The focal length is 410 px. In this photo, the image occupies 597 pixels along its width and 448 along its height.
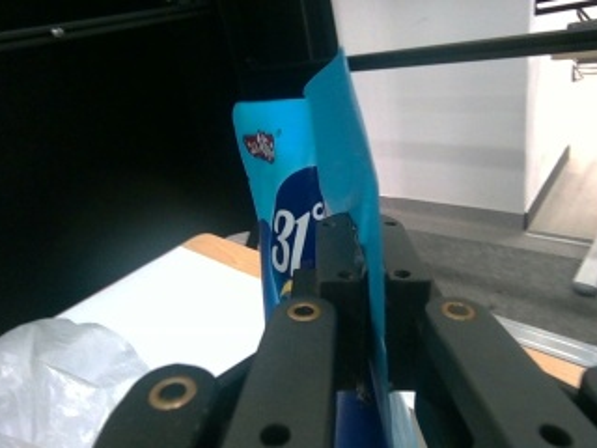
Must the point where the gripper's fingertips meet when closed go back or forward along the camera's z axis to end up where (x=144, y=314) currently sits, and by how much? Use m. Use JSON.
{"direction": "forward", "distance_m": 0.405}

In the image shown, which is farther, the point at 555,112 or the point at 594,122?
the point at 594,122

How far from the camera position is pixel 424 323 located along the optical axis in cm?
7.0

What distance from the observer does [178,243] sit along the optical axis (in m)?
1.533

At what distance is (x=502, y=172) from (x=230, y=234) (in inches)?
43.96

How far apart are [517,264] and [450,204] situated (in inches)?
16.90

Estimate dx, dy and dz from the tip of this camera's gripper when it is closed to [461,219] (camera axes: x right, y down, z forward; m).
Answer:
(0.694, -0.027, 1.608)

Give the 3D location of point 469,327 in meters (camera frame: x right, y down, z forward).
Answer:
(0.028, 0.017, 0.064)

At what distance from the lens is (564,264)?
1342 mm

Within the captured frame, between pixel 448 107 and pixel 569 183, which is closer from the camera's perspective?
pixel 448 107

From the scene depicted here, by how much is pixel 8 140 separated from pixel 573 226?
73.96 inches

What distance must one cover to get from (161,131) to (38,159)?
37.5cm

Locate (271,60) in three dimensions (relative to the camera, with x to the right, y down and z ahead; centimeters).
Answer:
(-8.7, -54.0, 134.4)

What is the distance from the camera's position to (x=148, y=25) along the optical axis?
4.162 feet

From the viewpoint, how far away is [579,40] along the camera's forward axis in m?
0.722

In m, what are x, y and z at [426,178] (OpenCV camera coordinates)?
(0.566, -0.202, 1.761)

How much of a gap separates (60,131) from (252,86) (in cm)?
60.7

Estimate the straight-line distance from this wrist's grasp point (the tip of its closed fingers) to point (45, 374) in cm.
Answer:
33.5

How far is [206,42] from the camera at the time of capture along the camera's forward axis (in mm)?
1361

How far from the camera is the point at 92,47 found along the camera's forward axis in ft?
3.870

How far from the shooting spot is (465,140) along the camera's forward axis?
1560 mm

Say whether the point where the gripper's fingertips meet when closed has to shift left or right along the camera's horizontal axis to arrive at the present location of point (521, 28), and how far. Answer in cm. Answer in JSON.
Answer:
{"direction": "right", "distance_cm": 71.2}

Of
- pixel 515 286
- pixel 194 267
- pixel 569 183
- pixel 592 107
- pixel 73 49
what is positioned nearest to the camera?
pixel 194 267

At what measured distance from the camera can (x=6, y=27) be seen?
104.8 cm

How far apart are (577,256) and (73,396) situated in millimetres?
1545

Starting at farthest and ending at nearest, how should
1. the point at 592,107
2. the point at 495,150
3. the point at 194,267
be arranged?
1. the point at 592,107
2. the point at 495,150
3. the point at 194,267

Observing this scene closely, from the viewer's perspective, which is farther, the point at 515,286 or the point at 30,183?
the point at 515,286
